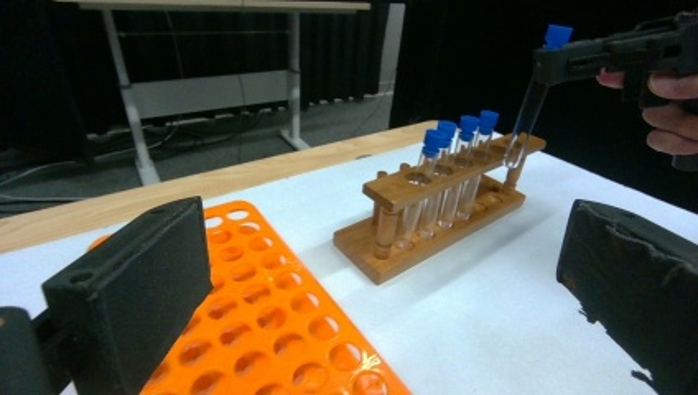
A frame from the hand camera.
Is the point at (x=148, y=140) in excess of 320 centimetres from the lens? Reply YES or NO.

NO

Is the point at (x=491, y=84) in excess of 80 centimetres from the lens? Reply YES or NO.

YES

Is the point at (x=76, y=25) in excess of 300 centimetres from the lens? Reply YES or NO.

NO

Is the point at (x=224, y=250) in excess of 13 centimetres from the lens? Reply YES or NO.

YES

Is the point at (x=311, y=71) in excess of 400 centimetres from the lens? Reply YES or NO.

NO

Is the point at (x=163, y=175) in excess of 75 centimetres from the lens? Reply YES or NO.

YES

